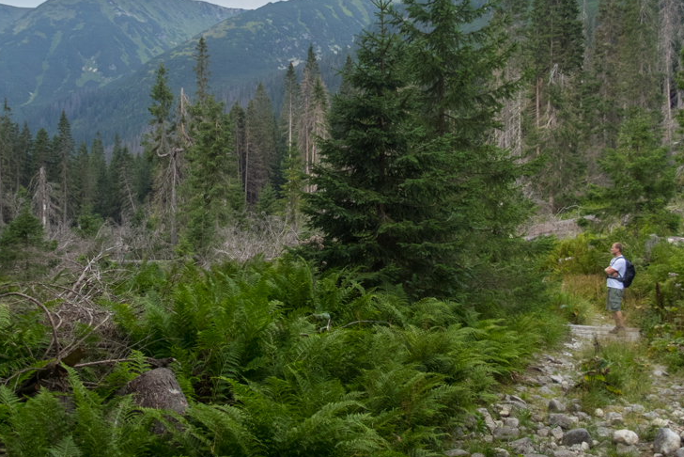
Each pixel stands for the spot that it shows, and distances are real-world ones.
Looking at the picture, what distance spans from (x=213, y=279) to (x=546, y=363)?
17.4ft

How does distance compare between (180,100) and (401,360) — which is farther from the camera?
(180,100)

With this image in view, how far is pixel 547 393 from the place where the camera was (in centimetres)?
741

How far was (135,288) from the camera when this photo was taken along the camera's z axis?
740 centimetres

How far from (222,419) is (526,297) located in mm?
7891

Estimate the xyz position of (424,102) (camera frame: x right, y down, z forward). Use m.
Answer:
(1.59, -2.46, 10.34)

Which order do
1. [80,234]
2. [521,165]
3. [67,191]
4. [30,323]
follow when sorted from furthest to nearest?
[67,191] → [80,234] → [521,165] → [30,323]

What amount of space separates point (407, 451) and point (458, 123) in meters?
6.93

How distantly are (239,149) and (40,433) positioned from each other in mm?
65199

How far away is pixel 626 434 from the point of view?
575 cm

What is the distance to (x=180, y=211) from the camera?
3508cm

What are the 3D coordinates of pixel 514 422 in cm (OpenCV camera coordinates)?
(192, 213, 627)

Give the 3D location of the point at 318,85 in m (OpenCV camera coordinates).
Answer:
(-2.15, -13.61, 50.52)

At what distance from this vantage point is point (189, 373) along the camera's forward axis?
505 cm

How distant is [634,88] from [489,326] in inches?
1727

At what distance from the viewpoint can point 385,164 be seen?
856 centimetres

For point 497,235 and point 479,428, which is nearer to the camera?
point 479,428

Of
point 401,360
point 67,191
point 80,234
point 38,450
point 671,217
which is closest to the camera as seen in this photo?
point 38,450

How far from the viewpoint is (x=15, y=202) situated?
4912 centimetres

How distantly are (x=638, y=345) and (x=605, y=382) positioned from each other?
117 inches

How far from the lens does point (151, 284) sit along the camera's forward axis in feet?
24.8

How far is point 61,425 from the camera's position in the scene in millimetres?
3470

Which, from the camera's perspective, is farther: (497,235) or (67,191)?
(67,191)
